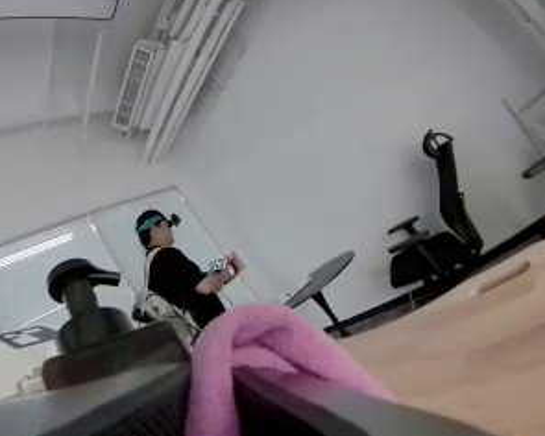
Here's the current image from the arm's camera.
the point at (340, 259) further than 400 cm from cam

nope

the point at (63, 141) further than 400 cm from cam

nope

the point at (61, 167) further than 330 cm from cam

nope

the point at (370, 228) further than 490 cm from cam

nope

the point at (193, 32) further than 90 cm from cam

yep

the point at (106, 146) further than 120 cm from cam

yep

